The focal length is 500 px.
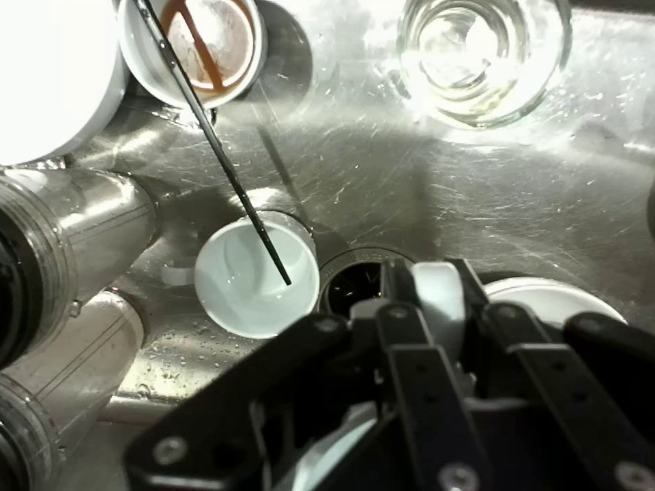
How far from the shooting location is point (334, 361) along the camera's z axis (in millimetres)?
117

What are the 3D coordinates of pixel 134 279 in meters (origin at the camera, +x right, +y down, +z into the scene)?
(-0.166, 0.030, 0.434)

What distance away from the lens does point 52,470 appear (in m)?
0.28

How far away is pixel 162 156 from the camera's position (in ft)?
1.32

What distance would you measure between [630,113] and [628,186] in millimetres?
56

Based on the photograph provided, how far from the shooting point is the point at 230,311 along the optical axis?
0.37 meters

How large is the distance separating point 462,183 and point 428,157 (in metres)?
0.03

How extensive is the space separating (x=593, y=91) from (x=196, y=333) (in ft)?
1.23

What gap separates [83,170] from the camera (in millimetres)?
340

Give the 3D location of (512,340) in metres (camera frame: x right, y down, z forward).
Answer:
(0.043, 0.022, 0.115)

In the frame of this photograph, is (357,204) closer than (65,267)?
No

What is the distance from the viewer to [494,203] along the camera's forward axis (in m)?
0.40

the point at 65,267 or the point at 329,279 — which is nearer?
the point at 65,267

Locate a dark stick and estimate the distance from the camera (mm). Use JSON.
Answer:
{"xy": [226, 168], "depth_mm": 329}

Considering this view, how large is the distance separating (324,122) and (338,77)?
3.5cm

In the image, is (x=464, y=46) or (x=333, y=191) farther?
(x=333, y=191)

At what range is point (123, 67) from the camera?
323 millimetres

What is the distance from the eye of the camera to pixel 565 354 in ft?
0.33
